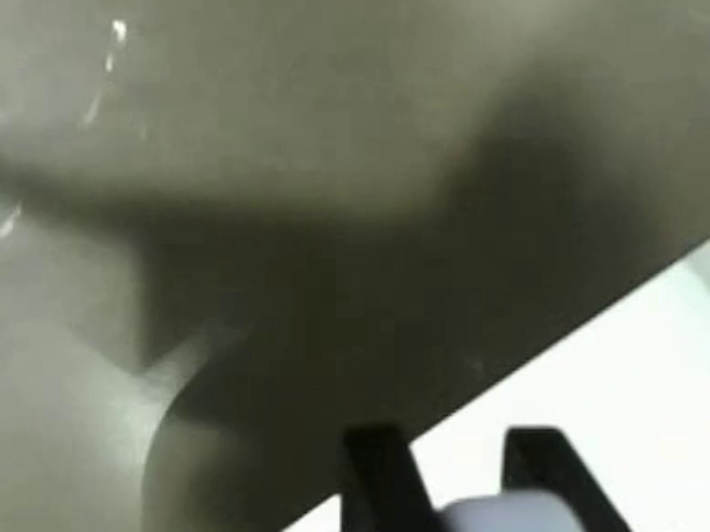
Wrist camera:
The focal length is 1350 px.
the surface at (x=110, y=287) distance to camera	19.0 centimetres
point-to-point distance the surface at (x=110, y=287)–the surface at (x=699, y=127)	8.5 centimetres
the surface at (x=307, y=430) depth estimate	20.0 centimetres
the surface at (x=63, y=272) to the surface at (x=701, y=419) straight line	23.1 centimetres
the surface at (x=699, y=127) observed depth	19.5 centimetres
